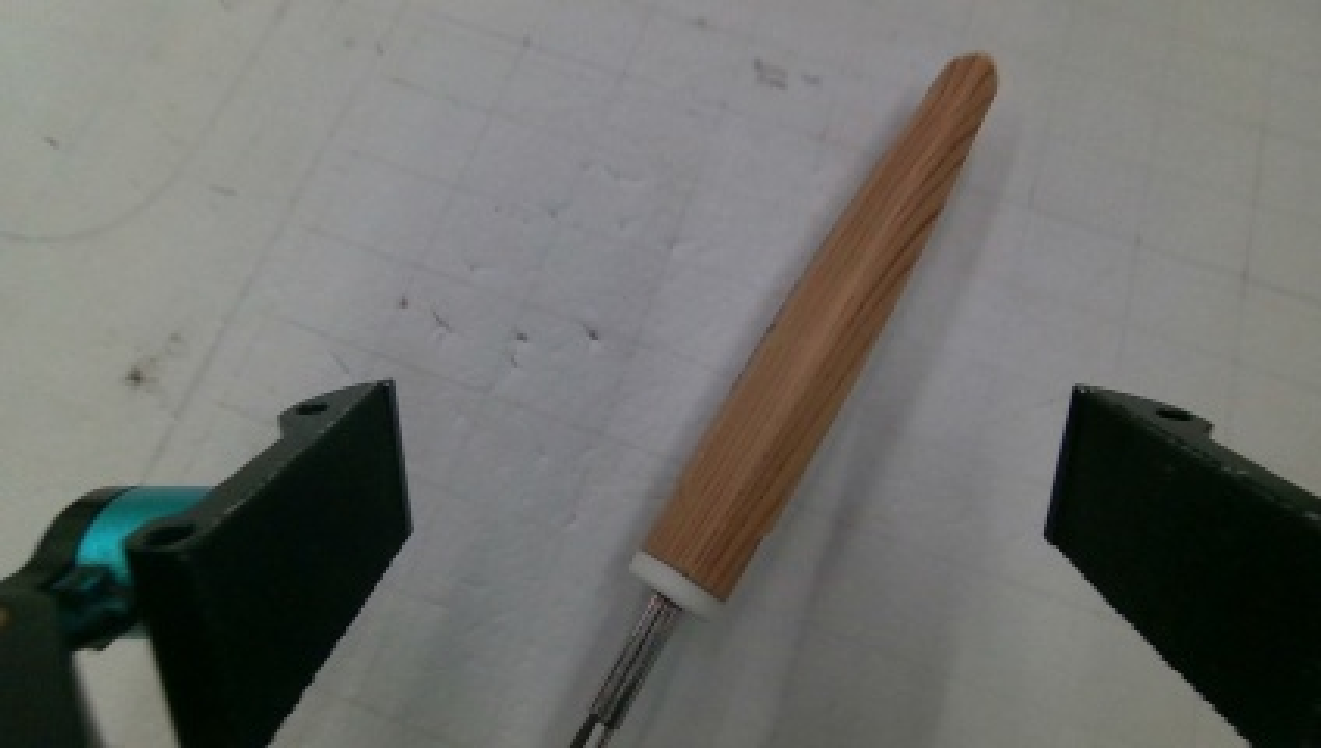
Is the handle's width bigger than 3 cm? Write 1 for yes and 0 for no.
0
